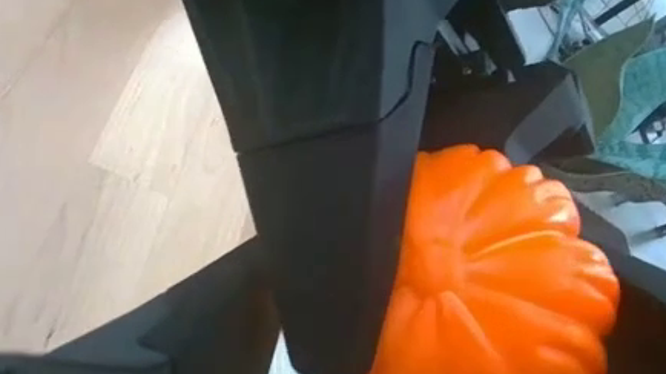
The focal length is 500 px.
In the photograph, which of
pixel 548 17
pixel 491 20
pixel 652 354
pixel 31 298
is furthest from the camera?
pixel 548 17

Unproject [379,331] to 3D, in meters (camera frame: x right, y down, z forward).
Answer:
(0.008, 0.023, 0.079)

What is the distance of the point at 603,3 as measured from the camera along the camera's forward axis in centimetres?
353.0

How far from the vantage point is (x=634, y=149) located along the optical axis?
0.318m

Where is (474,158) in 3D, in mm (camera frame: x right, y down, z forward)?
(26, -5, 90)

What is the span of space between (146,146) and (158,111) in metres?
0.027

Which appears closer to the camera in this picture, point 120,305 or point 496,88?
point 496,88

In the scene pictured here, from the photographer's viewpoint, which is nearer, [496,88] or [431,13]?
[431,13]

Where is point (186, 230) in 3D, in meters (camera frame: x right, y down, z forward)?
(-0.083, 0.024, 0.288)

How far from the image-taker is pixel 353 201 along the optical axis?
7.2cm

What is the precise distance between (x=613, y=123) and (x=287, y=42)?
277mm

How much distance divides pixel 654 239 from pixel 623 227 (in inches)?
14.37

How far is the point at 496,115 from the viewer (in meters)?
0.125

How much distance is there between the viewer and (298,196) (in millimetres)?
74

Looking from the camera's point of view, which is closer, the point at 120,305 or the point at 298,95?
the point at 298,95

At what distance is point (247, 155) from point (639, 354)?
6.4 centimetres

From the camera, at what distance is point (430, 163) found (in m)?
0.089

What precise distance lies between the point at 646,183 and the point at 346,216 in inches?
11.37

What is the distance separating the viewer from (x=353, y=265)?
0.075 metres

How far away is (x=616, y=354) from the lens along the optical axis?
0.246 ft

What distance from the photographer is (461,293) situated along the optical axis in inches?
3.07

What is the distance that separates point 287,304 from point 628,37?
0.886ft

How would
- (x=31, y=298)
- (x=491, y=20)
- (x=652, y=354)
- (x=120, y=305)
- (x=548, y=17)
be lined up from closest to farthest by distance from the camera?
(x=652, y=354)
(x=491, y=20)
(x=31, y=298)
(x=120, y=305)
(x=548, y=17)
